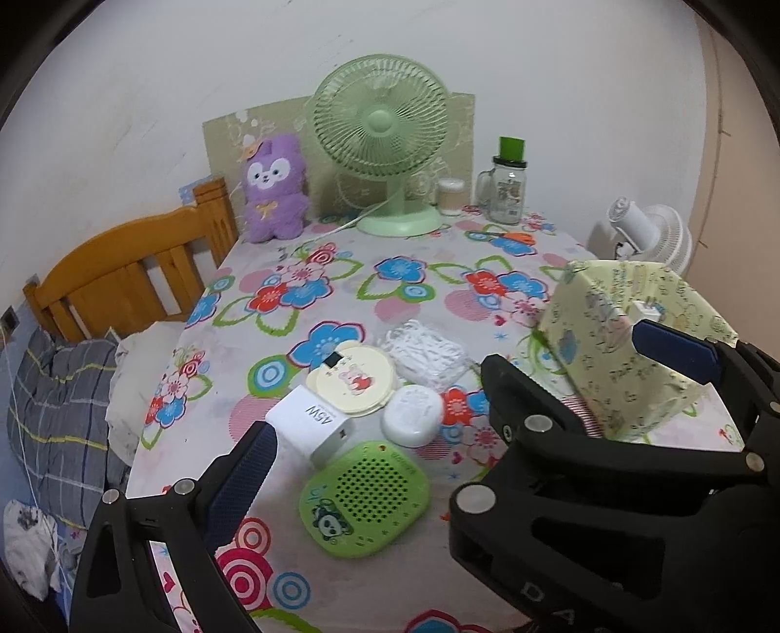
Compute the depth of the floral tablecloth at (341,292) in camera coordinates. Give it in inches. That's 15.3 in.
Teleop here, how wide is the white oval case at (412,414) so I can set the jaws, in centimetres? That'd be about 4.6 cm.
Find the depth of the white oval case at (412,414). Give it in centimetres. The depth is 22.6 cm.
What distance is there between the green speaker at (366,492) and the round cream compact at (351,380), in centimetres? Just about 10.4 cm.
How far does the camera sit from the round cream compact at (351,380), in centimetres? Looks like 26.5 cm.
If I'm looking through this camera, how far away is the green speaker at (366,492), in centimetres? 19.2 cm or so.
